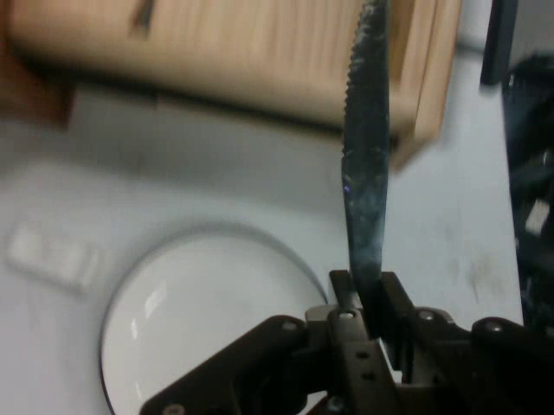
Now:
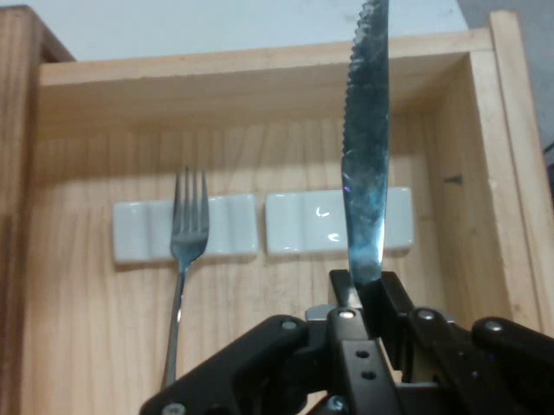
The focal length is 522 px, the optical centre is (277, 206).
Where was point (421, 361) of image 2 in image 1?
on the gripper
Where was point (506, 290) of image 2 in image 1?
out of view
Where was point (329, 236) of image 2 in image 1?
out of view
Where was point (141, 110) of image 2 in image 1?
out of view
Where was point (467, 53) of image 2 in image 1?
out of view
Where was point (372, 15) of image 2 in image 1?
moved
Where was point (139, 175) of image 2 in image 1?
out of view
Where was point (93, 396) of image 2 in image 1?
out of view
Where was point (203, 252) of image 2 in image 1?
out of view
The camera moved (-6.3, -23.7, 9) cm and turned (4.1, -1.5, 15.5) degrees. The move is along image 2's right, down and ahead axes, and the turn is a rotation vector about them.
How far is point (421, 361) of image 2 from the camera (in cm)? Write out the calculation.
In image 1: it moves with the camera, so can't triangulate
Estimated depth ~ 12.4 cm
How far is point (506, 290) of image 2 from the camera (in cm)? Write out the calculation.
In image 1: out of view, so can't triangulate
Estimated depth ~ 29.6 cm
